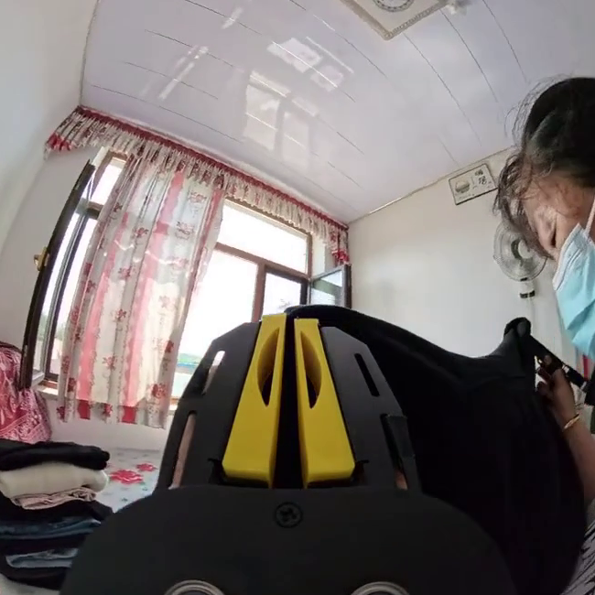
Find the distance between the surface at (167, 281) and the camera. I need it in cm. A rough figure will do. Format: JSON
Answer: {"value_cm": 182}
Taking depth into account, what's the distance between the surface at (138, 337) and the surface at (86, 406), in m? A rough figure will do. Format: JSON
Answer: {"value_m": 0.62}
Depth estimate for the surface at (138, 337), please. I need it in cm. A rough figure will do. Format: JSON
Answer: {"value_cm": 162}
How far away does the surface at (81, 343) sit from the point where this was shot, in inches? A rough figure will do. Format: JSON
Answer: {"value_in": 53}
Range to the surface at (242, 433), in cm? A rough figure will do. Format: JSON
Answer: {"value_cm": 7}
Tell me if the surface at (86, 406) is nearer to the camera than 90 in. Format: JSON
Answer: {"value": true}
